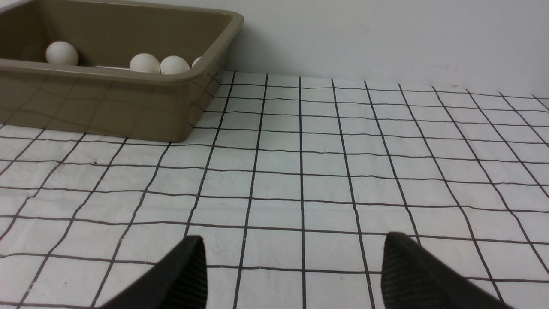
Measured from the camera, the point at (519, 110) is 20.5 inches away.
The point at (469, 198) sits 14.6 inches from the camera.
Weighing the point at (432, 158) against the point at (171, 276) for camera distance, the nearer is the point at (171, 276).
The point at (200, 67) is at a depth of 14.6 inches.
